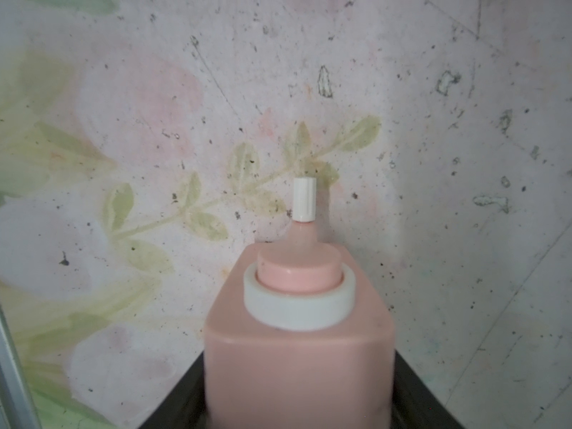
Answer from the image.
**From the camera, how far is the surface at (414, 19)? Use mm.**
116

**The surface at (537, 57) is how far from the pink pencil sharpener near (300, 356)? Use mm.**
176

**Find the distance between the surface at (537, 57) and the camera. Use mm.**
118

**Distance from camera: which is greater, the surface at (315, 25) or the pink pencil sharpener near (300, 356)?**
surface at (315, 25)

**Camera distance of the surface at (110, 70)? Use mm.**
124

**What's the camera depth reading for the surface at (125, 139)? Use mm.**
130

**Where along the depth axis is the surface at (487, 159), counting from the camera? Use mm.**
127

